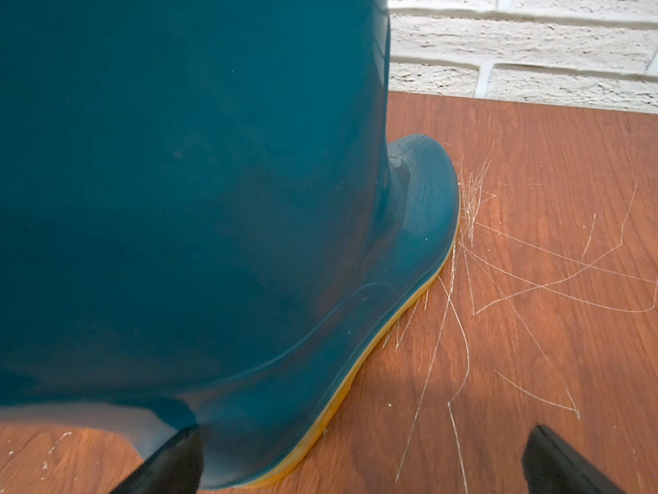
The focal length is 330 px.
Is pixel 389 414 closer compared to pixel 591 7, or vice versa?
pixel 389 414

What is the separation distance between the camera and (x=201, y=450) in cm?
8.9

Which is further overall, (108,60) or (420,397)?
(420,397)

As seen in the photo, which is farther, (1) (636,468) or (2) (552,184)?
(2) (552,184)

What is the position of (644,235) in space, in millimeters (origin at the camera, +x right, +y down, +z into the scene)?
(221, -8, 207)

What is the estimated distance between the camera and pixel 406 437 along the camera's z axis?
152 millimetres

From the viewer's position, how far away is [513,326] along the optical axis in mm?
178

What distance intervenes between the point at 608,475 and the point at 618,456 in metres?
0.010

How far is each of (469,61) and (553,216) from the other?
216 millimetres

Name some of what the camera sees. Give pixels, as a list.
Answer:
- outer teal boot [165,199]

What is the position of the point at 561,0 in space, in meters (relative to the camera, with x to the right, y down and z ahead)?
(0.225, -0.220, 0.301)

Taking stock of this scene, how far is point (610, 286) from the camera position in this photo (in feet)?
0.609

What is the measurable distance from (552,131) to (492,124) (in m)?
0.055

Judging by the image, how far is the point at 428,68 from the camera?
373mm

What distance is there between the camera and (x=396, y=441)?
0.152 metres

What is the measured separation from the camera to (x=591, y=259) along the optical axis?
199 millimetres

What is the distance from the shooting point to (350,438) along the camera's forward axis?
0.511 ft

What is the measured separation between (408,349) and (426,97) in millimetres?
268
